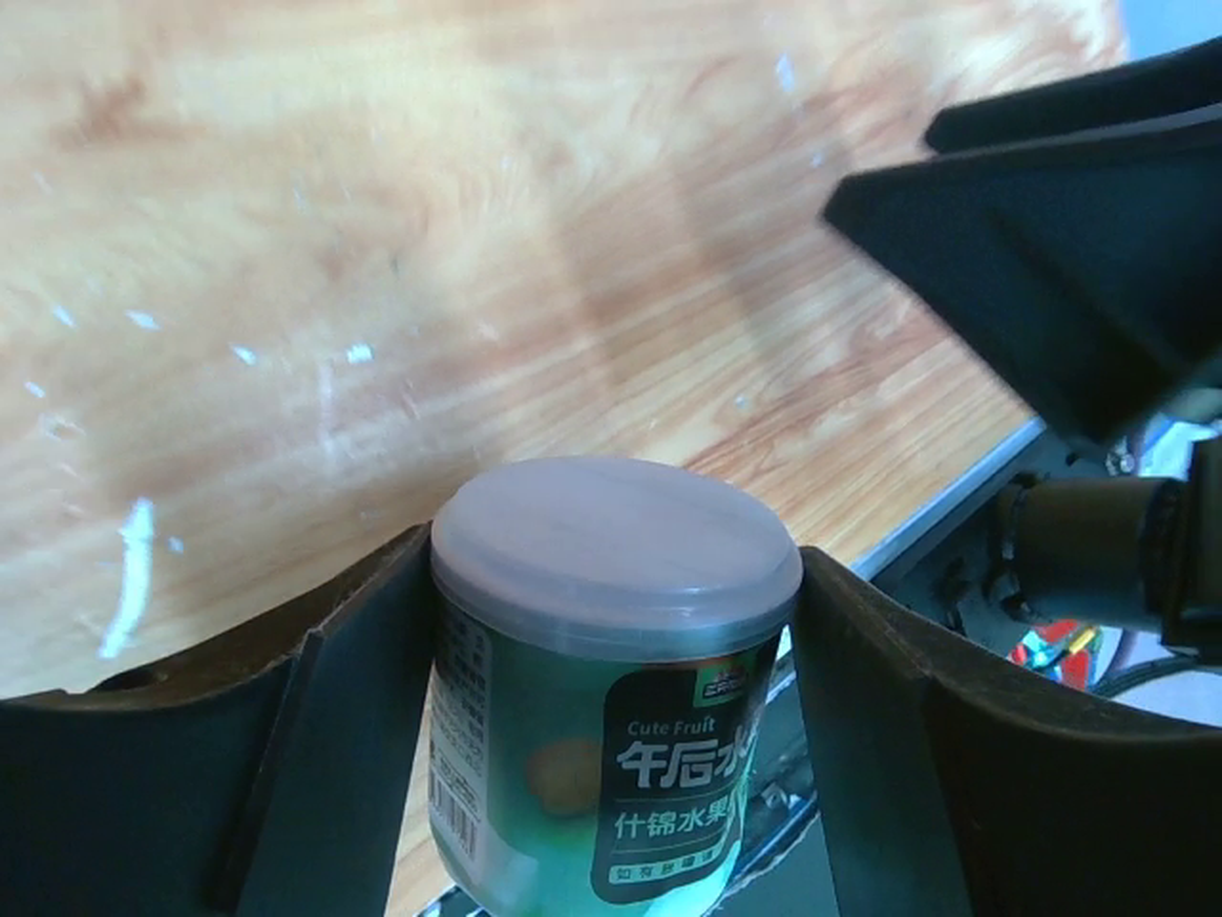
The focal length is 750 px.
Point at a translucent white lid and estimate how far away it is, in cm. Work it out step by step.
Position in the image: (596, 558)
Edge pixels: (433, 543), (800, 574)
Size in pixels = sqrt((800 - 433)**2 + (574 - 543)**2) = 368 px
Physical size ~ 6.2 cm
Distance = focal length * physical size / size in pixels = 750 * 6.2 / 368 = 12.6 cm
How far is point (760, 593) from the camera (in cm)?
11.9
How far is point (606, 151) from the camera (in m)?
0.23
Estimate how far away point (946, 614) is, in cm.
30.2
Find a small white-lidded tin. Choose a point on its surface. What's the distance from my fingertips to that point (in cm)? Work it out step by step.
Where the fingertips would meet: at (618, 558), depth ~ 14.9 cm
Small white-lidded tin: at (621, 591), depth ~ 11.2 cm
Forward = object depth - fingertip depth = 11.2 - 14.9 = -3.7 cm
Right of the fingertips ~ 0.1 cm
Down from the fingertips ~ 0.0 cm
Total distance = sqrt(forward**2 + right**2 + down**2) = sqrt((-3.7)**2 + 0.1**2 + 0.0**2) = 3.7 cm
